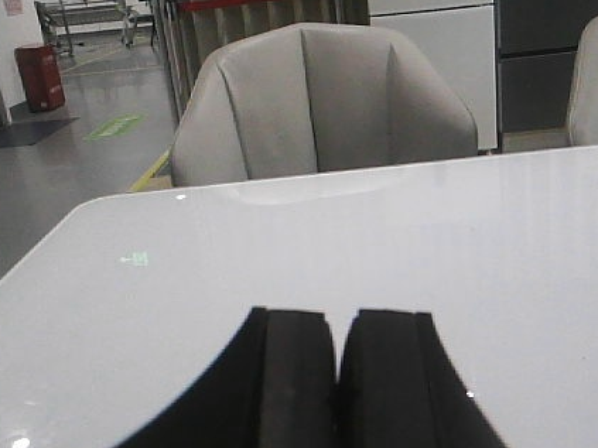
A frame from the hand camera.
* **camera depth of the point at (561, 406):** 40.7cm
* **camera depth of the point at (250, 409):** 9.0cm
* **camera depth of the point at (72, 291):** 66.3cm
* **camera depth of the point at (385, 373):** 9.6cm
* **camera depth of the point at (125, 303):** 62.2cm
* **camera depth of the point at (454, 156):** 107.6cm
